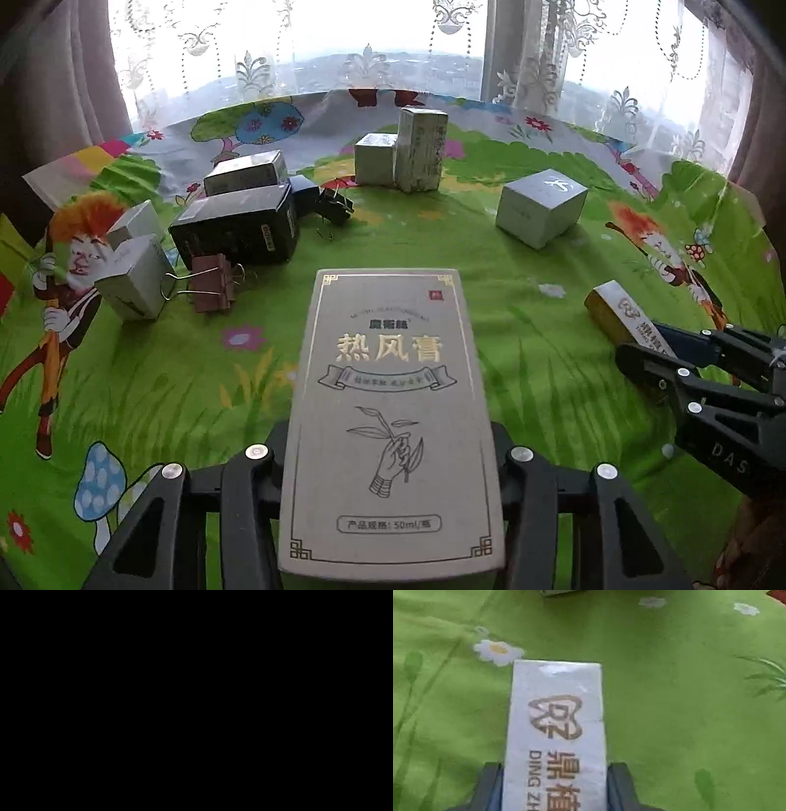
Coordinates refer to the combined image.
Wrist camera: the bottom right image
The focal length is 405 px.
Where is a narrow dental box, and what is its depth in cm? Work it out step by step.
Location: (557, 780)
Endpoints: (501, 781), (606, 781)
Apparent size = 606 - 501 = 105 px
Real size ≈ 3.0 cm
Distance from the camera = focal length * real size / apparent size = 405 * 3.0 / 105 = 11.6 cm
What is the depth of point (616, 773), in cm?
11.2
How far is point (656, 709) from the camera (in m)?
0.151
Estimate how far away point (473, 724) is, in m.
0.146
